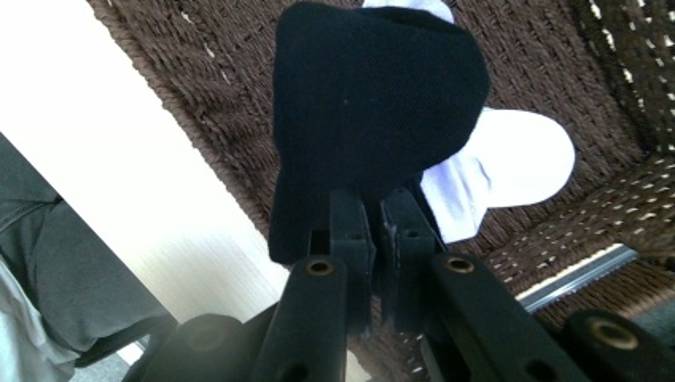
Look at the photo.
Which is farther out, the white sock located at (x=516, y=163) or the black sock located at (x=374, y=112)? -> The white sock
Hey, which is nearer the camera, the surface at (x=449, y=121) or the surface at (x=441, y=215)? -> The surface at (x=449, y=121)
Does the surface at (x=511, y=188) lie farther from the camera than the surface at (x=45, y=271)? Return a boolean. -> False
